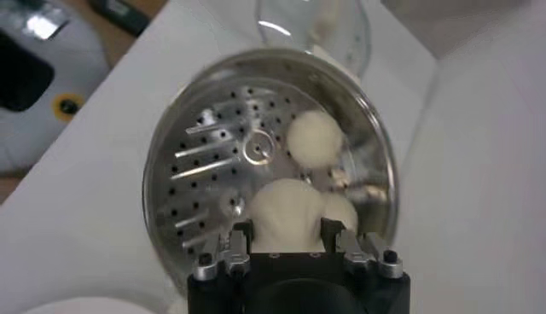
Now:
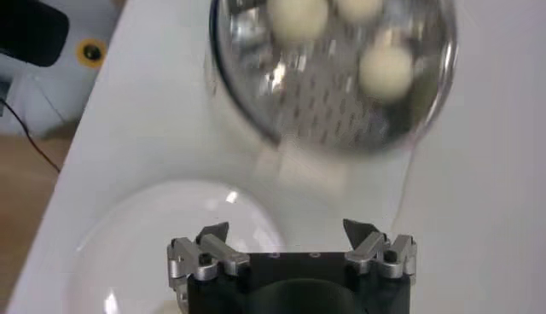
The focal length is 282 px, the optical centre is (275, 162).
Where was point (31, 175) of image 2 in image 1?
out of view
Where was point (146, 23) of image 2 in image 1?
[104, 120]
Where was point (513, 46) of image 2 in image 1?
[461, 198]
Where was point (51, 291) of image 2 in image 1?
out of view
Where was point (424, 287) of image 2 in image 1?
out of view
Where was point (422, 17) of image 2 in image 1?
[369, 175]
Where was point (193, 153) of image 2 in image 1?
[118, 260]
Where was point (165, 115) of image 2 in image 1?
[97, 216]
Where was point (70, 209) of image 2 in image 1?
out of view
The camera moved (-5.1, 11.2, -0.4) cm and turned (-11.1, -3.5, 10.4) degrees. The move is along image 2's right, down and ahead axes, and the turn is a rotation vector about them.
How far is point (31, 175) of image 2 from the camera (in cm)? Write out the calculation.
Match in image 1: out of view, so can't triangulate
Estimated depth: about 97.9 cm
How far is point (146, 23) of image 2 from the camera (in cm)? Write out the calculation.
Match in image 1: (104, 120)
Lens distortion: small
With the camera's turn undone = (104, 120) rotated by (11.1, 3.5, -10.4) degrees = (111, 96)
Shift in y = 96 - 23 = 73 px
Pixels from centre = 96 - 162 = -66 px
Depth = (focal length * move down - pixels from centre * move ahead) / shift = (282 * 11.2 - (-66) * (-0.4)) / 73 = (3158.4 - 26.4) / 73 = 3132 / 73 = 42.9 cm
